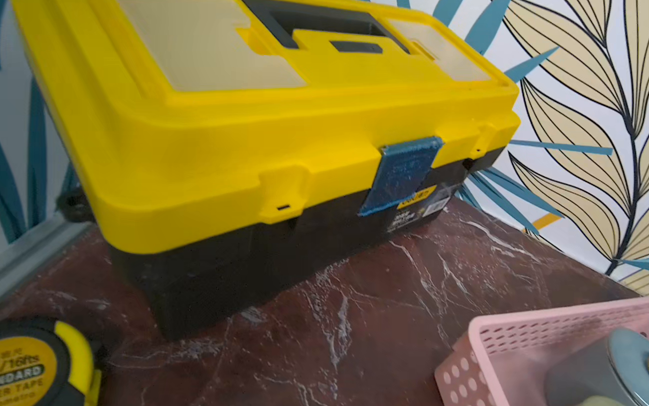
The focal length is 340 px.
camera depth of the spot at (189, 362)	25cm.
depth to the spot at (307, 203)	20cm.
lens-to-spot at (392, 347) distance	30cm.
camera-nearest of the spot at (401, 324) and the spot at (313, 34)	The spot at (313, 34).
distance between the spot at (313, 34) and the spot at (401, 324)	25cm.
